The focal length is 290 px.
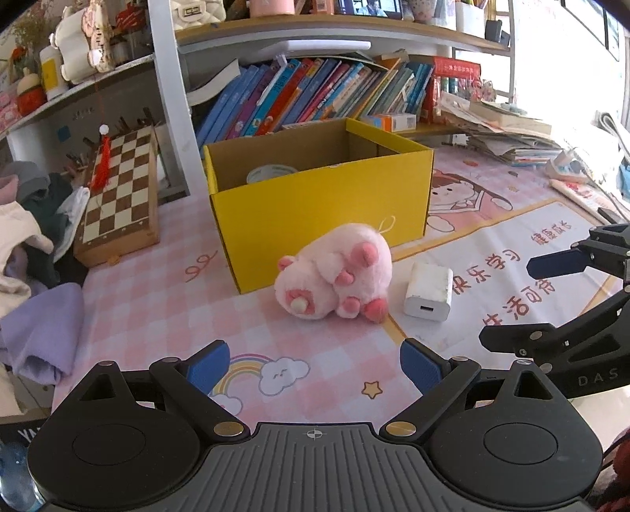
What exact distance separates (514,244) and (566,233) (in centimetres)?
14.4

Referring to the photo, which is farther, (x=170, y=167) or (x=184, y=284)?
(x=170, y=167)

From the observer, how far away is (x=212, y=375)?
0.366 ft

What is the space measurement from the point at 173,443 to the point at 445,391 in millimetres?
72

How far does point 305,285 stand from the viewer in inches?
9.69

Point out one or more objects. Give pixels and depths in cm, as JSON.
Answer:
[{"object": "pink checked mat", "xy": [150, 284], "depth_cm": 33.6}]

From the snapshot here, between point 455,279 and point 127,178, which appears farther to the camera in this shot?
point 127,178

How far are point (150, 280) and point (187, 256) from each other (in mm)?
62

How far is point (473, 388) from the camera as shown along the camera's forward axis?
0.264ft

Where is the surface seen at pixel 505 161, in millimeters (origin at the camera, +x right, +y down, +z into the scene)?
(469, -273, 582)

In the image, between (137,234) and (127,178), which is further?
(127,178)

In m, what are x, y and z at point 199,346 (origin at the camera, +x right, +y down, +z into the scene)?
(-0.111, 0.071, 0.260)

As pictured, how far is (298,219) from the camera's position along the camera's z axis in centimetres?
27.7

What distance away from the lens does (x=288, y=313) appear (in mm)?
285

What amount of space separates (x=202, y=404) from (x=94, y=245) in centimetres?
42.1

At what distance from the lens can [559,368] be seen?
0.298 feet

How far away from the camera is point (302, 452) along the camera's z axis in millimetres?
53

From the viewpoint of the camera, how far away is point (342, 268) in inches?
9.32
